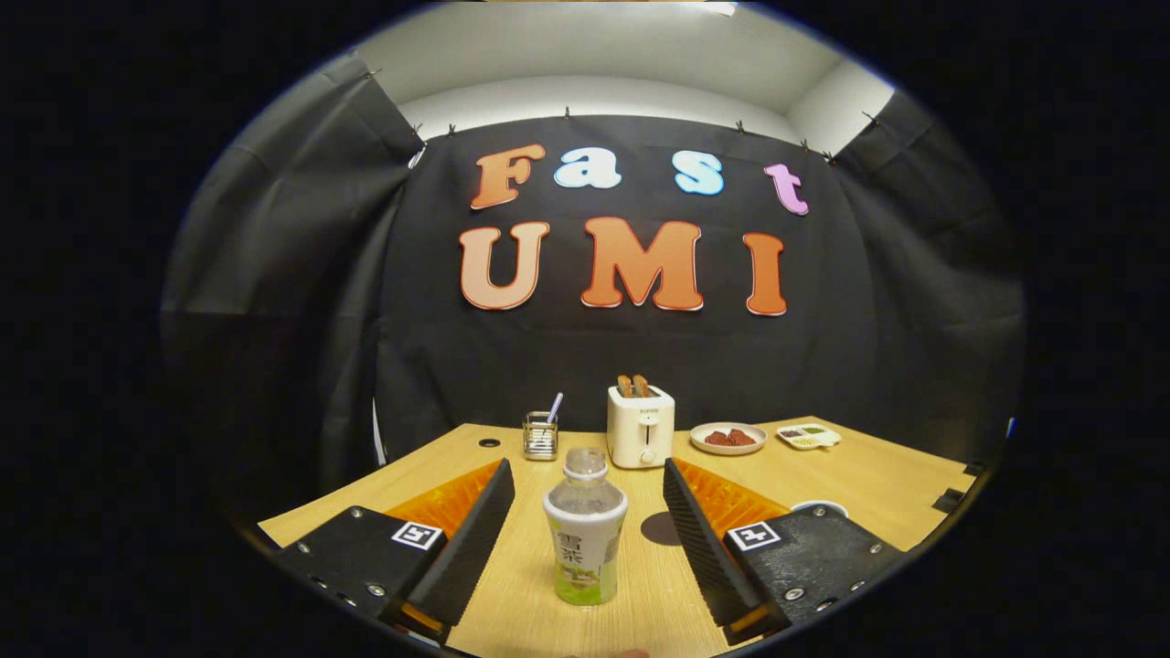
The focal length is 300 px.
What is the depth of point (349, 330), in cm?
68.0
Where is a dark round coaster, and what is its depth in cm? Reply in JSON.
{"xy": [660, 533], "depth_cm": 27.3}
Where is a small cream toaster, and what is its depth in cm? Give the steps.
Position in the image: (640, 419)
Edges: (607, 427), (673, 427)
Span in the image = 673 - 607 = 66 px
True span ~ 12.3 cm
Depth = focal length * true span / span in the image = 300 * 12.3 / 66 = 55.9 cm
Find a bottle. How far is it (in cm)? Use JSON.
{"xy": [587, 565], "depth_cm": 17.4}
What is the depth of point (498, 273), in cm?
84.0
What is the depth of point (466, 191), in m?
0.883
